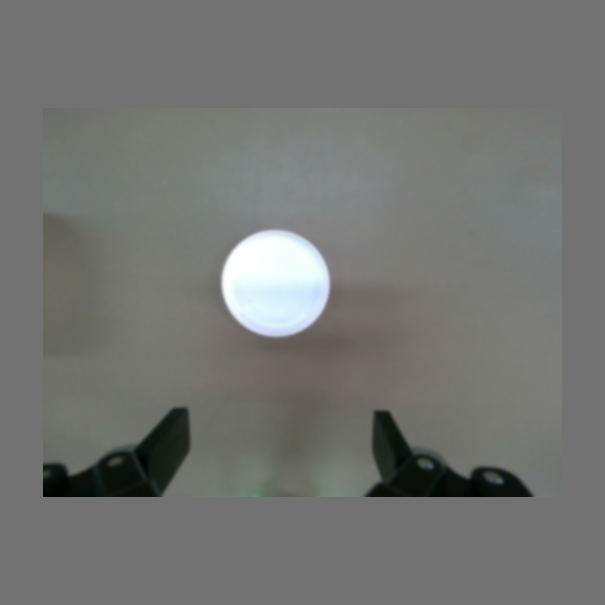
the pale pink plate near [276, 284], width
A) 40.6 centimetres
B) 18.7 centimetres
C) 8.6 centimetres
B

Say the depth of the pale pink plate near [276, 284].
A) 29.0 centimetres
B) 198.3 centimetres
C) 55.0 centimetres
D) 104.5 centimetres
C

